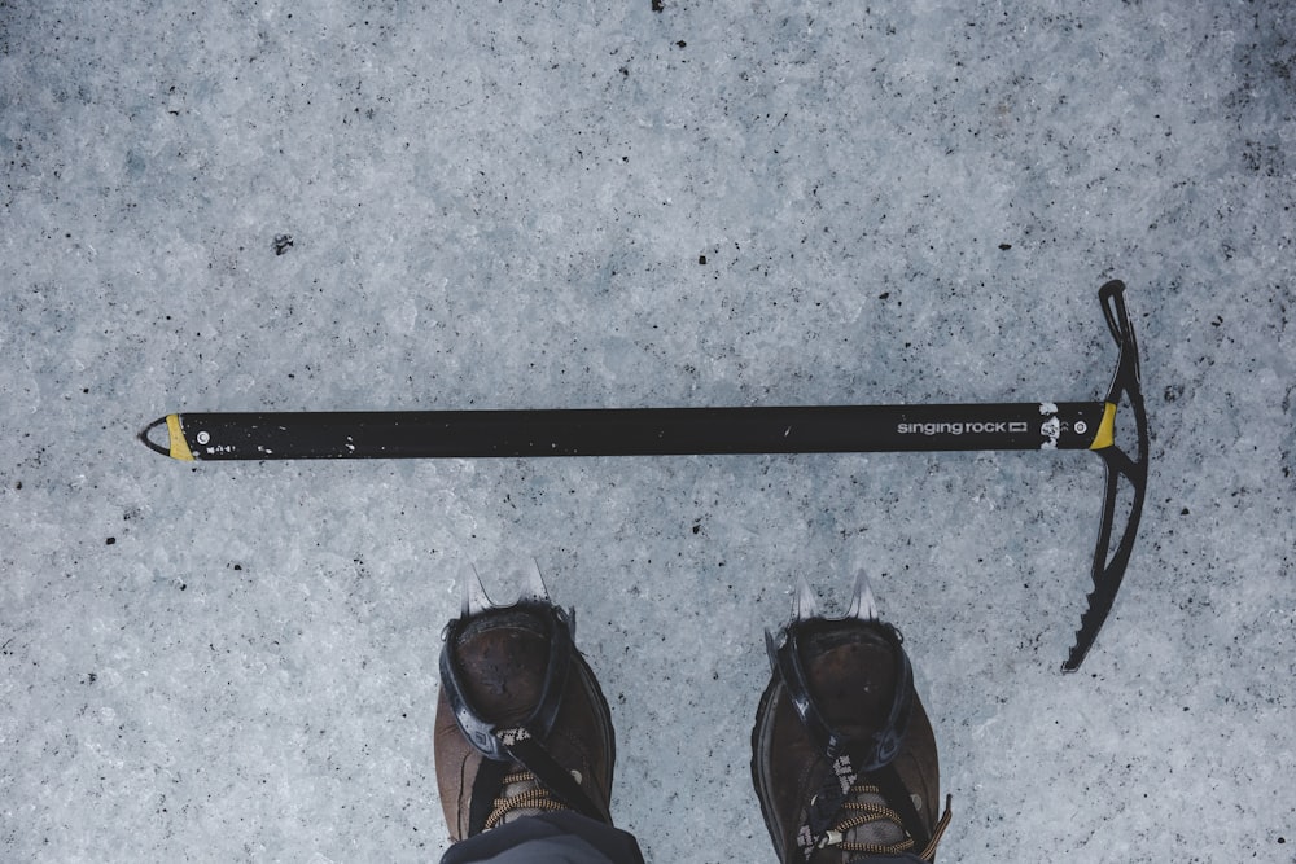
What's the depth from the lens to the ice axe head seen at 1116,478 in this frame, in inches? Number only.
24.3
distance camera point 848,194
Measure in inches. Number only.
25.2
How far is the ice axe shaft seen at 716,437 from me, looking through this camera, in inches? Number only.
23.2
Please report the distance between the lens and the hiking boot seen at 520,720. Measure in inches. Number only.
24.7
